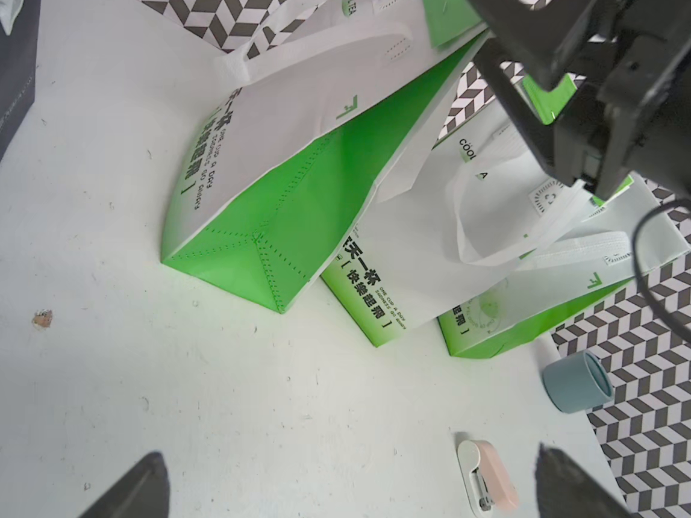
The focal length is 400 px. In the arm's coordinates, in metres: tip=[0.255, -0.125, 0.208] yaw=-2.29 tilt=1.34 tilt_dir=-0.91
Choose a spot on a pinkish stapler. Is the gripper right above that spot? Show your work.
Pinkish stapler: at (487, 478)
Spot straight below the gripper: below the image
Gap right in the image ≈ 0.340 m
Gap up in the image ≈ 0.104 m
Image right, in the arm's axes = (cos(yaw), sin(yaw)) = (cos(-2.29), sin(-2.29)) = (-0.659, -0.752)
Image up, in the arm's axes = (-sin(yaw), cos(yaw)) = (0.752, -0.659)
Move = gap right · image right + gap up · image up = 0.340 · (-0.659, -0.752) + 0.104 · (0.752, -0.659) = (-0.146, -0.324) m
Target = tip + move = (0.255, -0.125) + (-0.146, -0.324) = (0.109, -0.449) m
Distance to move = √((-0.146)² + (-0.324)²) = 0.355 m
Lined up (within 0.02 m)? 0.355 ≥ 0.02, so no
